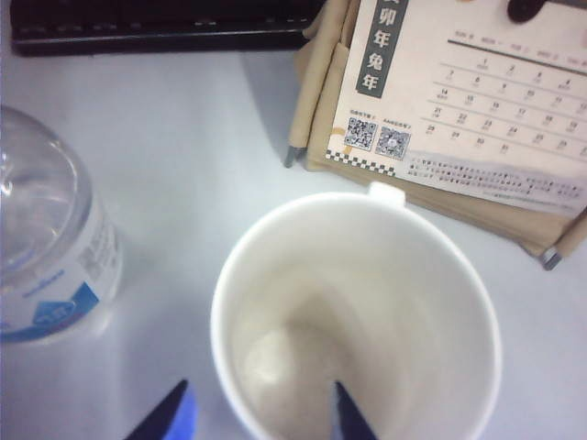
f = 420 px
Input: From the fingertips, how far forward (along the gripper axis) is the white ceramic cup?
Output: 78 mm
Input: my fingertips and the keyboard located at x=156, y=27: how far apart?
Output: 303 mm
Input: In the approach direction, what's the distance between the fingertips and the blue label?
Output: 82 mm
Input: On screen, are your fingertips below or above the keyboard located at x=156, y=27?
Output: below
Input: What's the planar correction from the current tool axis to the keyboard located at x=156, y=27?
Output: 102 mm left and 54 mm up
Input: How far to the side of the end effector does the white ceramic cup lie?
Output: 38 mm right
